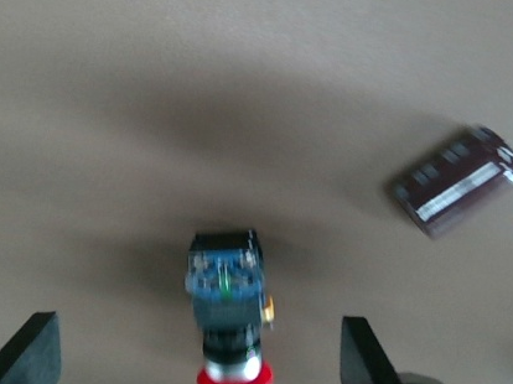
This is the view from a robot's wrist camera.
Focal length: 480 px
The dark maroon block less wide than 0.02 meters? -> No.
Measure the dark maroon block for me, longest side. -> Approximately 0.054 meters.
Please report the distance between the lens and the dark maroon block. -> Approximately 0.215 meters.
